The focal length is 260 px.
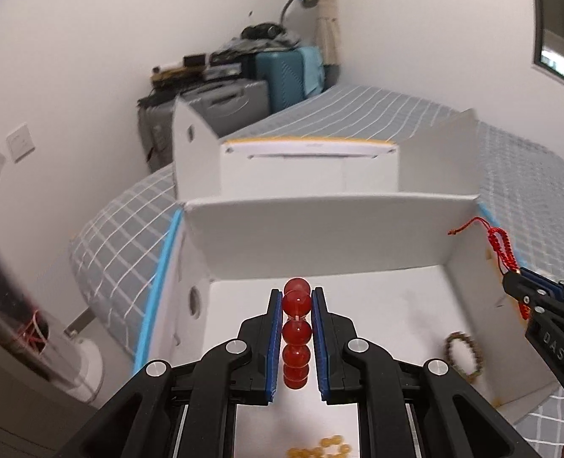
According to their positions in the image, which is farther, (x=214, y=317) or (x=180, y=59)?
(x=180, y=59)

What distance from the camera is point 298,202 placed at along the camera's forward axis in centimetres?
24.4

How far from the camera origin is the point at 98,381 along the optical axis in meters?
0.632

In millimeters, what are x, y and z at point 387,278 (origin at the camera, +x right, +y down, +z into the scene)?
(136, 63, 313)

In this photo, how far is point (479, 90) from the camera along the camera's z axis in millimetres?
793

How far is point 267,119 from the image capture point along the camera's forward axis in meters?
0.841

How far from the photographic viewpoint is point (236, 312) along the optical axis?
0.286m

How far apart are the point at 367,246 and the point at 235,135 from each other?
0.598 meters

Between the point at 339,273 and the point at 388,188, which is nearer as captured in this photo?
the point at 339,273

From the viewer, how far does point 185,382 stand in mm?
63

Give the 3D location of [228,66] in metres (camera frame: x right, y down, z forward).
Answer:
(-0.206, -0.598, 0.809)

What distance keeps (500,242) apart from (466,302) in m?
0.147

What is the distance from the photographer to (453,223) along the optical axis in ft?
0.878

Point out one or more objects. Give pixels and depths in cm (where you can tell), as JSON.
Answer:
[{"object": "red bead bracelet", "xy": [296, 334]}, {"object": "brown bead bracelet", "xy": [464, 356]}, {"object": "yellow bead bracelet", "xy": [319, 456]}, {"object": "open white box", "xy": [319, 221], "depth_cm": 26.1}]

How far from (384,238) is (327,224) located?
7.4 centimetres

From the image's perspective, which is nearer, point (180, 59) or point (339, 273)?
point (339, 273)

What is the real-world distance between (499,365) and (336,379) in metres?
0.280

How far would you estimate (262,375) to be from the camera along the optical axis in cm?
6.5
